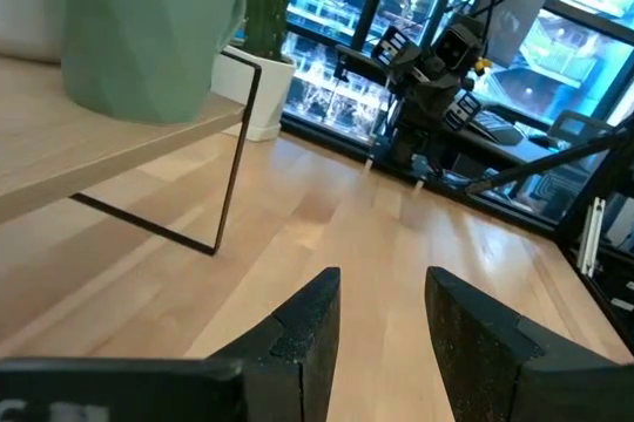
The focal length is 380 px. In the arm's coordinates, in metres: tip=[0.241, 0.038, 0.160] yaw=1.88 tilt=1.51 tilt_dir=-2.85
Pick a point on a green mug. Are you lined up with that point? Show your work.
Green mug: at (137, 50)
Spot straight below the gripper: below the image
Error right in the image: about -0.130 m
Error up in the image: about 0.113 m
Image right, in the arm's axes = (cos(yaw), sin(yaw)) = (cos(1.88), sin(1.88)) = (-0.304, 0.953)
Image up, in the arm's axes = (-sin(yaw), cos(yaw)) = (-0.953, -0.304)
Move = error right * image right + error up * image up = -0.130 * (-0.304, 0.953) + 0.113 * (-0.953, -0.304) = (-0.068, -0.158) m
New position = tip + move = (0.241, 0.038) + (-0.068, -0.158) = (0.173, -0.120) m
Length of the move = sqrt((-0.068)^2 + (-0.158)^2) = 0.172 m
Lined up (within 0.02 m)? 0.172 >= 0.02, so no
